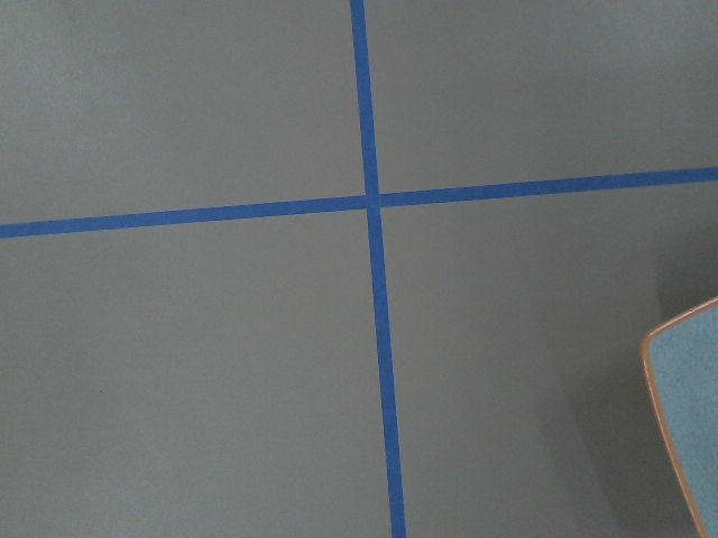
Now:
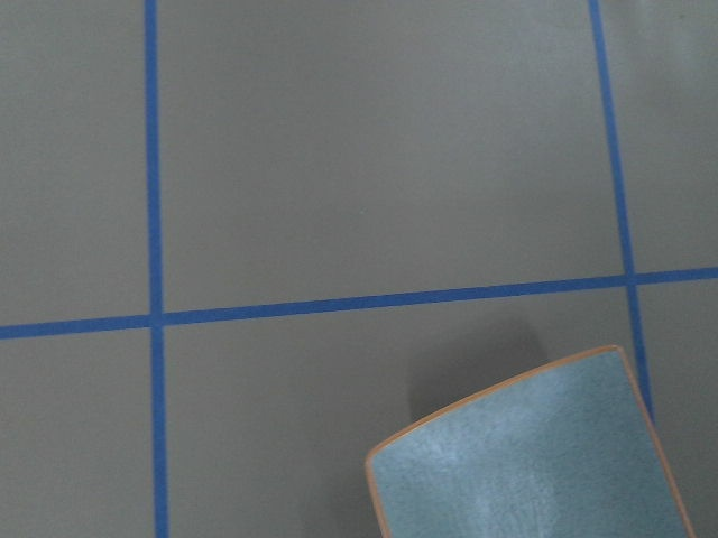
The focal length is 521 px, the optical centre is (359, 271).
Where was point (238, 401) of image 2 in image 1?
[463, 290]
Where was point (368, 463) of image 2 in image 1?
[646, 348]
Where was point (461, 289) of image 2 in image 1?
out of view
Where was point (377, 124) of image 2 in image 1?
out of view
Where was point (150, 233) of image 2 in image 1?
[363, 108]
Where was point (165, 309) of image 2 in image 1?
[381, 190]
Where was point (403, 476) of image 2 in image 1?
[679, 367]
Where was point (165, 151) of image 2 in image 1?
[375, 17]
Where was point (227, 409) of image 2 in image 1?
[451, 298]
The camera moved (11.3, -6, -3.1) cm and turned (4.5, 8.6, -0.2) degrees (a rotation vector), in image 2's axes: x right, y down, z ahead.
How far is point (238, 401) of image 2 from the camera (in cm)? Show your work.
In image 1: (463, 290)
Lens distortion: small
Corrected for the turn = (463, 290) rotated by (-4.5, -8.6, 0.2) degrees = (384, 331)
Shift in x = 384 − 238 = 146 px
Pixels from centre = 384 − 359 = 25 px
Depth = (focal length × move right − pixels from centre × move ahead) / shift = (521 × 11.3 − 25 × (-3.1)) / 146 = (5887.3 − (-77.5)) / 146 = 5964.8 / 146 = 40.9 cm
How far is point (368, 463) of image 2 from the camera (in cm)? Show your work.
In image 1: (646, 348)
Lens distortion: small
Corrected for the turn = (646, 348) rotated by (-4.5, -8.6, 0.2) degrees = (554, 385)
Shift in x = 554 − 368 = 186 px
Pixels from centre = 554 − 359 = 195 px
Depth = (focal length × move right − pixels from centre × move ahead) / shift = (521 × 11.3 − 195 × (-3.1)) / 186 = (5887.3 − (-604.5)) / 186 = 6491.8 / 186 = 34.9 cm
